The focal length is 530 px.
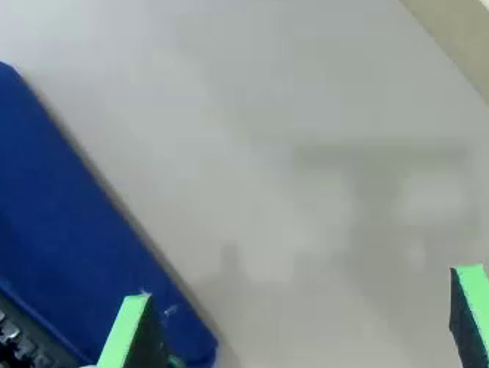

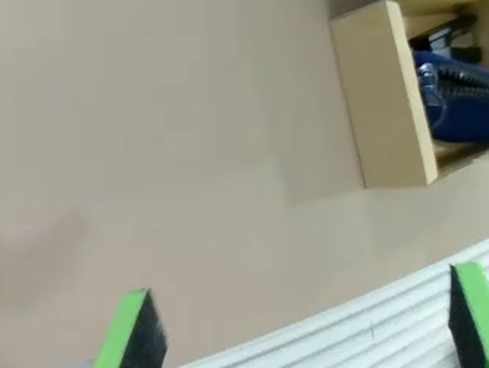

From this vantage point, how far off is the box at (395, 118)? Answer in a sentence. In this image, the depth of the box at (395, 118) is roughly 49.0cm.
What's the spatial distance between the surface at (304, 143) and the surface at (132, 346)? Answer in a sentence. The Euclidean distance from the surface at (304, 143) to the surface at (132, 346) measures 40.3cm.
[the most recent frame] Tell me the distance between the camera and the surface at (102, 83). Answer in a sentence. The surface at (102, 83) appears at a camera distance of 40.4cm.
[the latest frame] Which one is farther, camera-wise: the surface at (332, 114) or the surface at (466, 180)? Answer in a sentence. Out of the surface at (332, 114) and the surface at (466, 180), the one further from the camera is the surface at (466, 180).
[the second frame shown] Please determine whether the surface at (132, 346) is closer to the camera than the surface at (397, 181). Yes
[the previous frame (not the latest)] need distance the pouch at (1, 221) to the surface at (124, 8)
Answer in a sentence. The distance separating the pouch at (1, 221) and the surface at (124, 8) is roughly 13.4cm.
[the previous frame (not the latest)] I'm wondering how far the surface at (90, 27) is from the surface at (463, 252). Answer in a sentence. The actual distance between the surface at (463, 252) and the surface at (90, 27) is close to 23.0cm.
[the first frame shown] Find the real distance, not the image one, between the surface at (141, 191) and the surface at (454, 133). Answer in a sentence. Measured point to point, the surface at (141, 191) and the surface at (454, 133) are 15.8cm apart.
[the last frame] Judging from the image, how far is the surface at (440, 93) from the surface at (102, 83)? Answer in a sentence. The direct distance between the surface at (440, 93) and the surface at (102, 83) works out to 31.7cm.
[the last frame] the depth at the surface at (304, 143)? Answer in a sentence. The distance between the lens and the surface at (304, 143) is 50.8cm.
